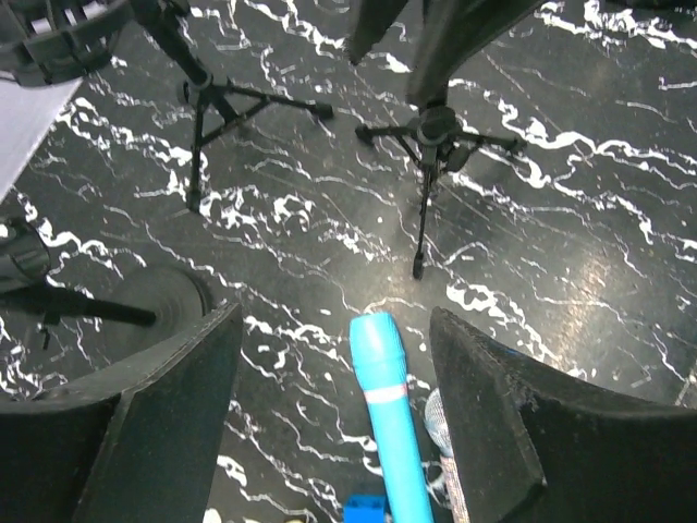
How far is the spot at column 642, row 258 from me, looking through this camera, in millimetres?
The spot at column 642, row 258 sits 365 mm from the camera.
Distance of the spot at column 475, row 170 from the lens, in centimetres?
The range from the camera to the spot at column 475, row 170 is 40.7 cm.
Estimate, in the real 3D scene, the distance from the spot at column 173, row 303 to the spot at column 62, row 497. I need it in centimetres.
From the spot at column 173, row 303 to the spot at column 62, row 497 it is 38.0 cm.
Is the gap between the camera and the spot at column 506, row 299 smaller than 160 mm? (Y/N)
N
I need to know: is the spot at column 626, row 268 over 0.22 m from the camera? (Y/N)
Y
